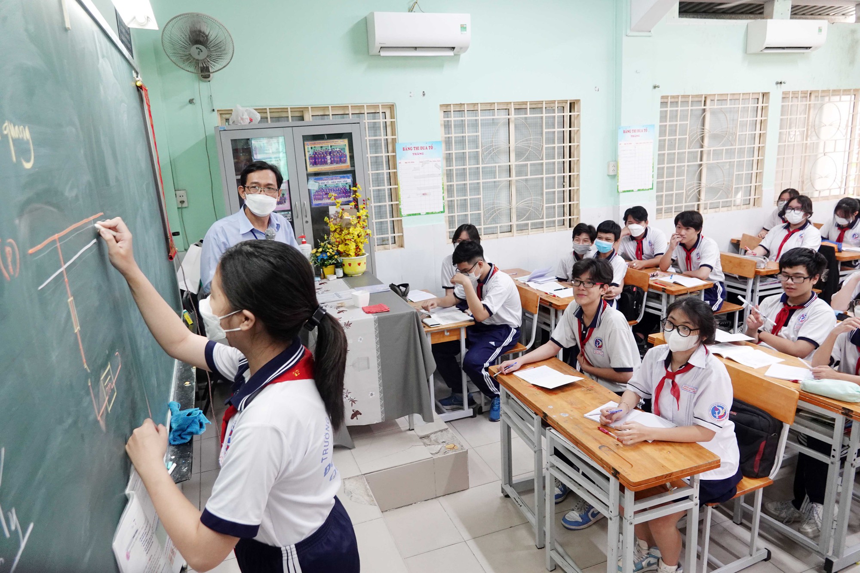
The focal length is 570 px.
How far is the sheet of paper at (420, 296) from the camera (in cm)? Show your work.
Opposite edges: (407, 298), (433, 294)
True size ≈ 21.4 cm
Size in the image = √((433 - 407)² + (298 - 294)²) = 26 px
Distance from the camera = focal length × true size / size in the image = 570 × 21.4 / 26 = 469.2 cm
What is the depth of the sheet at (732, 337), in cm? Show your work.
Opposite edges: (715, 332), (754, 339)
True size ≈ 23.1 cm
Size in the image = √((754 - 715)² + (339 - 332)²) = 40 px
Distance from the camera = focal length × true size / size in the image = 570 × 23.1 / 40 = 329.2 cm
